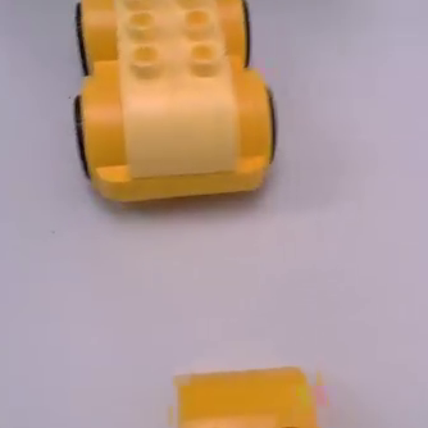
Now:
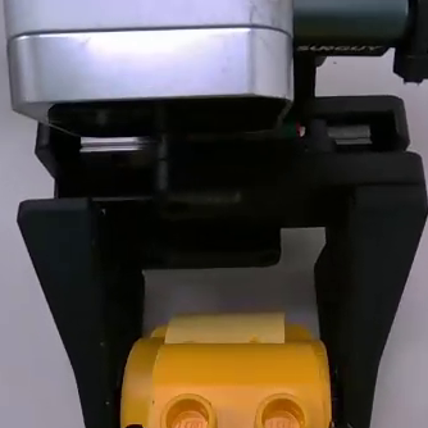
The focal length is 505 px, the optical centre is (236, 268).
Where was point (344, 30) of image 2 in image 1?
moved
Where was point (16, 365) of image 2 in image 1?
out of view
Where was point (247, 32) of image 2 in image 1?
out of view
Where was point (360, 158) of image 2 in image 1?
out of view
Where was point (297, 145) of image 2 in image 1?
out of view
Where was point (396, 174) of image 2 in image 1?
out of view
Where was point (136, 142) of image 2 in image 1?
out of view
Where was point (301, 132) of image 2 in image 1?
out of view
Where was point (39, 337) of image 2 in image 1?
out of view
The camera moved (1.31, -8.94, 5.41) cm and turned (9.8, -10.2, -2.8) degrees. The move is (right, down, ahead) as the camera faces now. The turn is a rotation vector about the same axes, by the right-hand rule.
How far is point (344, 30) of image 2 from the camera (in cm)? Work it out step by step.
Match in image 1: it moved, so can't triangulate
Depth by eye ≈ 9.0 cm
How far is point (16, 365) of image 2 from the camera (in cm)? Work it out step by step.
Match in image 1: out of view, so can't triangulate
Depth by eye ≈ 17.3 cm
